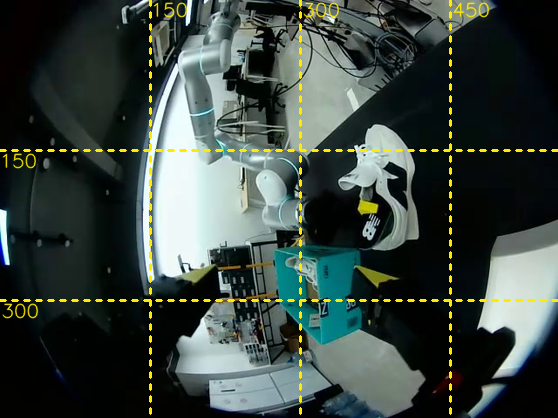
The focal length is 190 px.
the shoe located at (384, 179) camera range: 32 centimeters
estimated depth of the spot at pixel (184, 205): 294 centimeters
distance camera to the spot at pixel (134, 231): 237 centimeters
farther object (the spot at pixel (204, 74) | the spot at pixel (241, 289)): the spot at pixel (241, 289)
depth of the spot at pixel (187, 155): 309 centimeters
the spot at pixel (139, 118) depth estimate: 260 centimeters
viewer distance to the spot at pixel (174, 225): 283 centimeters
